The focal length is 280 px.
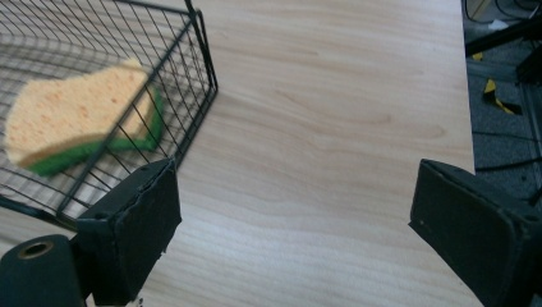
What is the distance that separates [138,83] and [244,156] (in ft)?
0.32

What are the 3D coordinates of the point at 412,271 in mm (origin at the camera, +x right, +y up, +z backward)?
(87, -72, -168)

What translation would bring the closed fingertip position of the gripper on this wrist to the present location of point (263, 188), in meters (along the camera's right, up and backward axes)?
(-0.013, -0.016, -0.084)

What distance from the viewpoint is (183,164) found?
0.21 m

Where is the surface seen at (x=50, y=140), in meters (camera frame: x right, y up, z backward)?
(-0.148, 0.010, -0.186)

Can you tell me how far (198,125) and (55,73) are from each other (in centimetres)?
15.6

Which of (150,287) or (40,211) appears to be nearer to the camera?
(40,211)

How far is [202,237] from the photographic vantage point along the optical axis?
7.05 inches

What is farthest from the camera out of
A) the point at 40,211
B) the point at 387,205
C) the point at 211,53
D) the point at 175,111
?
the point at 211,53

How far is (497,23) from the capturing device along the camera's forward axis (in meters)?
1.14

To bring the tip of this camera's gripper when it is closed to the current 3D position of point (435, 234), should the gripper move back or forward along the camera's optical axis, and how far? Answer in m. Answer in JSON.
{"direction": "back", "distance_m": 0.030}

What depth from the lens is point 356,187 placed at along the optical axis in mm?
196

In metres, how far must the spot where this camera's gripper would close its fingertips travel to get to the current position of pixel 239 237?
0.09

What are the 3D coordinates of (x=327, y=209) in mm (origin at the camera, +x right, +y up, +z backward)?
(39, -37, -188)

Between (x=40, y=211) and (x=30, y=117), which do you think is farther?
(x=30, y=117)

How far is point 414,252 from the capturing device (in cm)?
17.4

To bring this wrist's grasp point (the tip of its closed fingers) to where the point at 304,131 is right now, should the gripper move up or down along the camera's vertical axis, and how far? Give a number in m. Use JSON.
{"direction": "up", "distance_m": 0.027}

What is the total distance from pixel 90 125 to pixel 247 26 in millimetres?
180

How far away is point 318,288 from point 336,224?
0.135 feet

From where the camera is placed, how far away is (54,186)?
198mm

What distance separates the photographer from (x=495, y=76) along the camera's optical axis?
3.387 feet

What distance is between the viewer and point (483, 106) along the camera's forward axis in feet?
3.15

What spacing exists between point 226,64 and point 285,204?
0.477 feet

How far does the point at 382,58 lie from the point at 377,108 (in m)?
0.06

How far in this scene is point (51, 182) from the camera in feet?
0.65

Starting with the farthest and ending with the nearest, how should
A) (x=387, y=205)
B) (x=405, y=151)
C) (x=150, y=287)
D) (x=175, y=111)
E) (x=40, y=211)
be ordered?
1. (x=175, y=111)
2. (x=405, y=151)
3. (x=387, y=205)
4. (x=150, y=287)
5. (x=40, y=211)

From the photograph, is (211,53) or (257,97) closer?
(257,97)
